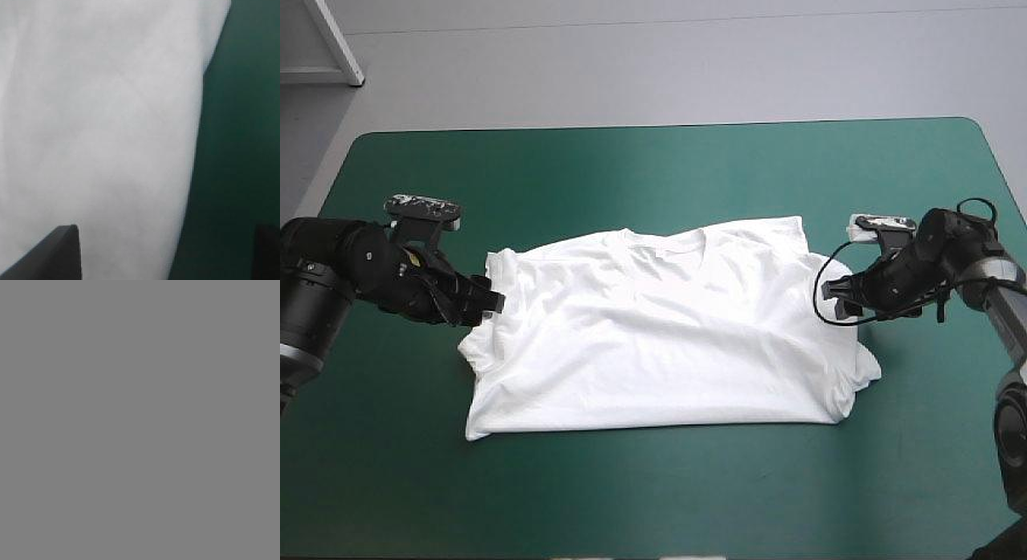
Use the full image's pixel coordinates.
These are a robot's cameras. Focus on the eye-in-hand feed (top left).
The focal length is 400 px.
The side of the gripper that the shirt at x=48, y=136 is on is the left.
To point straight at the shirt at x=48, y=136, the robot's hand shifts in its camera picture up.
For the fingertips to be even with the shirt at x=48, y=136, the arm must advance 47 mm.
